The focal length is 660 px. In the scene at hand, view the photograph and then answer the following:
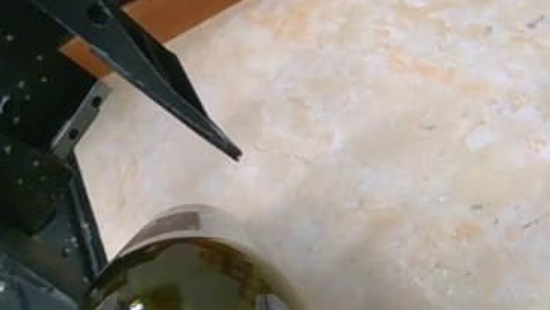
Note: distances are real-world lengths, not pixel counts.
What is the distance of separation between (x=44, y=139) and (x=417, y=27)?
24.3 cm

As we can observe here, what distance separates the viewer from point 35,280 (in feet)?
0.888

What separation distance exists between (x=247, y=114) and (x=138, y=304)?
32.3 cm

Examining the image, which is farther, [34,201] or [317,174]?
[317,174]

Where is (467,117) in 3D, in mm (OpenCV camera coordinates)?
(106, -20, 379)

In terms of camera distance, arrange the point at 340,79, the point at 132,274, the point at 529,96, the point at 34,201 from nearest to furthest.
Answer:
the point at 132,274 < the point at 34,201 < the point at 529,96 < the point at 340,79

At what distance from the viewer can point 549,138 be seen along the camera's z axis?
34.8 cm

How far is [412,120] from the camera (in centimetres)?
39.7

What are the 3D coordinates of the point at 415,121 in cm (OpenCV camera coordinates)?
(8.1, -1.8, 39.5)

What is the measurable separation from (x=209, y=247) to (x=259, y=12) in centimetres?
37.1

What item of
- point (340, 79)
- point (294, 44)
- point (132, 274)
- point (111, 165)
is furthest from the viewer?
point (111, 165)

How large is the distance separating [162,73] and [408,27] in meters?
0.206

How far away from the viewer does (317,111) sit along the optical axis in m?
0.440

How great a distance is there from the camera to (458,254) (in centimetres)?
33.9

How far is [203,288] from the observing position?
0.161 metres

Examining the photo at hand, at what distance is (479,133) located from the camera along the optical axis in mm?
370

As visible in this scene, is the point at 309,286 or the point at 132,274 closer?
the point at 132,274

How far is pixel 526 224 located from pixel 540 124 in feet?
0.187

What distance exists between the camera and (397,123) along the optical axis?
401mm

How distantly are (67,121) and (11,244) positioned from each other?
0.238 ft

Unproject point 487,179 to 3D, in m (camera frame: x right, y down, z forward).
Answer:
(0.110, 0.014, 0.354)

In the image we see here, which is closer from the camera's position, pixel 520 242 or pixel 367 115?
pixel 520 242

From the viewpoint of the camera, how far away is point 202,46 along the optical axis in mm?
542
